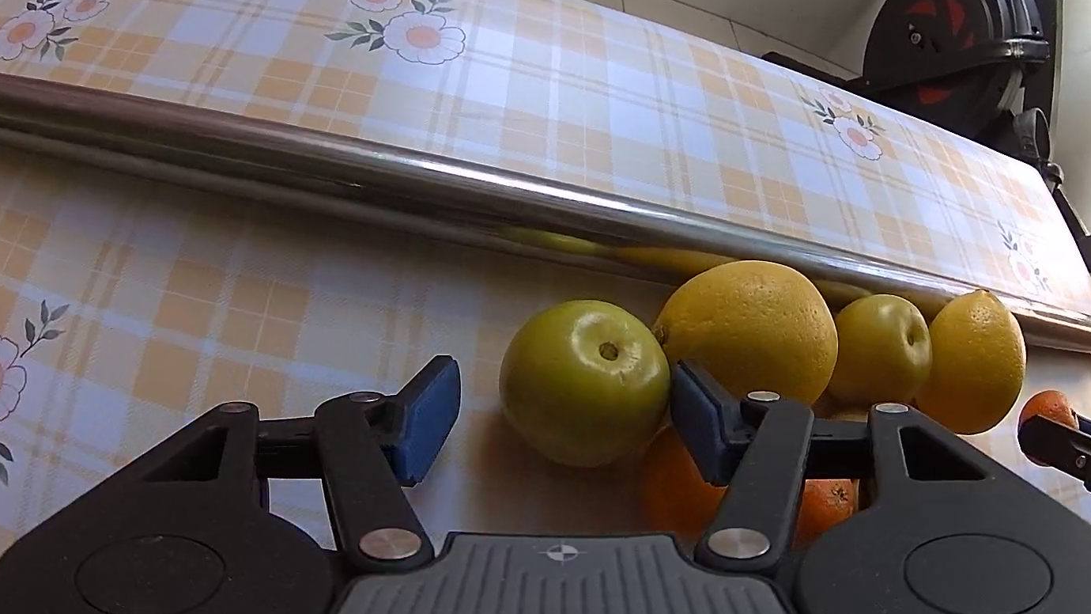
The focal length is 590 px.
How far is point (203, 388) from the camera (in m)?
0.15
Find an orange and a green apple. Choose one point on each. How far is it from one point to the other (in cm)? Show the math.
Orange: at (677, 503), depth ≈ 15.2 cm
Green apple: at (585, 378), depth ≈ 14.6 cm
Offset in the image plane ≈ 4.7 cm
Depth offset = 15.2 − 14.6 = 0.6 cm
Total distance = √(offset in the image plane² + depth offset²) = √(4.7² + 0.6²) = 4.7 cm
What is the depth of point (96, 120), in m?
0.15
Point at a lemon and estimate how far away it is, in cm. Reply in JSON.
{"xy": [753, 321], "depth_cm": 16.6}
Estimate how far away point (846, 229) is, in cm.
28.5
